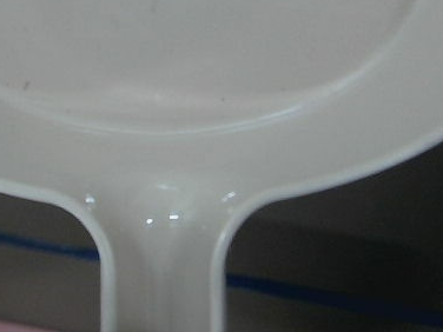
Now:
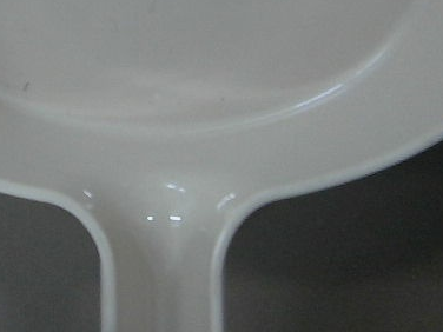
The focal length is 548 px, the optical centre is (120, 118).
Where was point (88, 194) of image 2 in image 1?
moved
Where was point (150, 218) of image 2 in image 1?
moved
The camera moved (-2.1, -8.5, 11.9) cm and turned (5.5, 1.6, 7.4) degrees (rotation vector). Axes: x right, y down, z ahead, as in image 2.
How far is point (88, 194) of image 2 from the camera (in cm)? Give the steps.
In image 1: it moved, so can't triangulate
Depth by eye ≈ 15.4 cm
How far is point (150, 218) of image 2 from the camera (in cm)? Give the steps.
In image 1: it moved, so can't triangulate
Depth by eye ≈ 15.1 cm
